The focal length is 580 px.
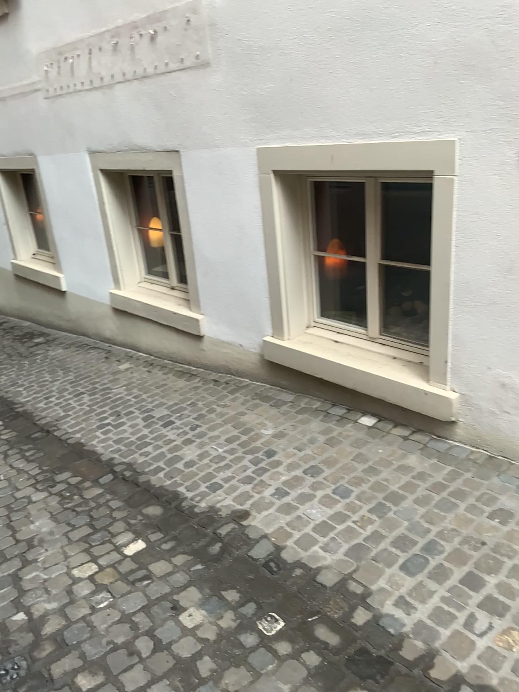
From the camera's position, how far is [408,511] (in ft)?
8.07

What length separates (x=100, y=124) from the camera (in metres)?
4.72

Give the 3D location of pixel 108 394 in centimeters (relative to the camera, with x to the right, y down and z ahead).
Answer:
(-112, 42, 430)

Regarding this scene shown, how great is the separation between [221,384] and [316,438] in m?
1.15

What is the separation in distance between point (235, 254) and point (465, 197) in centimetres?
174

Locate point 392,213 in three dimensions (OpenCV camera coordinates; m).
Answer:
(0.80, -0.75, 3.47)

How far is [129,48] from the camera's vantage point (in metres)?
4.09

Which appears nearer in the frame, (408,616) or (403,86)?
(408,616)

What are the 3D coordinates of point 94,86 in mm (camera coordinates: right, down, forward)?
(-1305, -2009, 4605)

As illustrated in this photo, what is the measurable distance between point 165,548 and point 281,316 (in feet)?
5.51

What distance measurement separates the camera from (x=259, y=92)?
3213 mm

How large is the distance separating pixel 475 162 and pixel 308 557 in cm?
175

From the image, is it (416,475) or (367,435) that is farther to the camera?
(367,435)

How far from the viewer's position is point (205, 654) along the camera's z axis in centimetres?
190

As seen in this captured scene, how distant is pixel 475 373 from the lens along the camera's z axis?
8.85ft

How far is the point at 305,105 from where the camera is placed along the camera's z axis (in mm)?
2994

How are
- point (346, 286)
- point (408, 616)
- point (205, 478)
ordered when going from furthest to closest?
1. point (346, 286)
2. point (205, 478)
3. point (408, 616)

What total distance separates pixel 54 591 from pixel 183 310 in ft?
8.61

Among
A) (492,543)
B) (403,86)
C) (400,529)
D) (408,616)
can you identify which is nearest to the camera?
(408,616)

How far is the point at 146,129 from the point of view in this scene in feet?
13.7

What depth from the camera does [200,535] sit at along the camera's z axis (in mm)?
2490

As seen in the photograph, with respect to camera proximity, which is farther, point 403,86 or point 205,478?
point 205,478

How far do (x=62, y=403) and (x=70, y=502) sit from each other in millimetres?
1557
